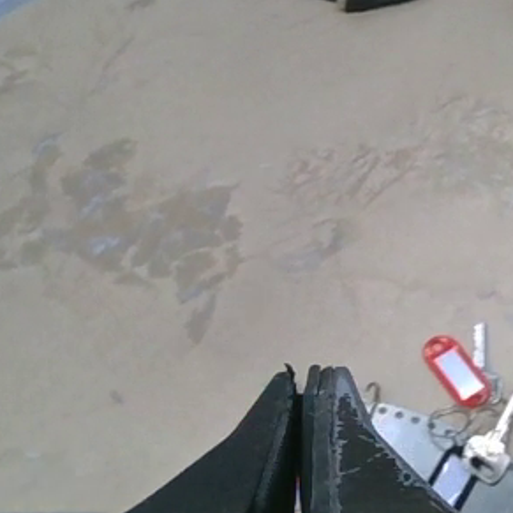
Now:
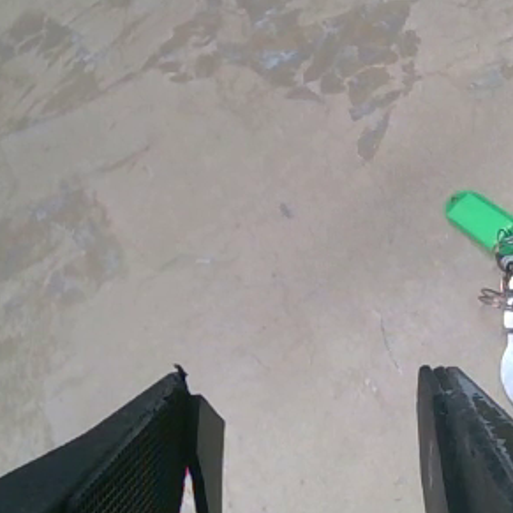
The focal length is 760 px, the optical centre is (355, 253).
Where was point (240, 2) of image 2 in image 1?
[66, 189]
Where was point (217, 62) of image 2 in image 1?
[43, 249]
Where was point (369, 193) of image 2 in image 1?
[199, 374]
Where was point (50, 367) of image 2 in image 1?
out of view
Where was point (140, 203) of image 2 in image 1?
out of view
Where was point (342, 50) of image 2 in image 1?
[169, 235]
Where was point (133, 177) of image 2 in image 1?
out of view
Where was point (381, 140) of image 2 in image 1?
[209, 321]
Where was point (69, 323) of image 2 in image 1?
out of view
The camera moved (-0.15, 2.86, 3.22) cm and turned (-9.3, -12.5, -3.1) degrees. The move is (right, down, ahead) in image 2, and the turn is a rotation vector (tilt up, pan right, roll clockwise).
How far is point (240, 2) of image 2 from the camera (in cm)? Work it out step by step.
Same point in image 1: (66, 189)
Lens distortion: small
Corrected for the turn = (66, 189) rotated by (9.3, 12.5, 3.1) degrees = (246, 58)
Parallax in y = 58 - 2 = 56 px
Pixels from centre = 58 - 253 = -195 px
Depth = (focal length * move down - pixels from centre * move ahead) / parallax = (760 * 2.86 - (-195) * 3.22) / 56 = (2173.6 - (-627.9)) / 56 = 2801.5 / 56 = 50.0 cm
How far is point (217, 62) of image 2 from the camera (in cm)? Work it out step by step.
Same point in image 1: (43, 249)
Lens distortion: small
Corrected for the turn = (43, 249) rotated by (9.3, 12.5, 3.1) degrees = (224, 116)
Parallax in y = 116 - 62 = 54 px
Pixels from centre = 116 - 253 = -137 px
Depth = (focal length * move down - pixels from centre * move ahead) / parallax = (760 * 2.86 - (-137) * 3.22) / 54 = (2173.6 - (-441.14)) / 54 = 2614.74 / 54 = 48.4 cm
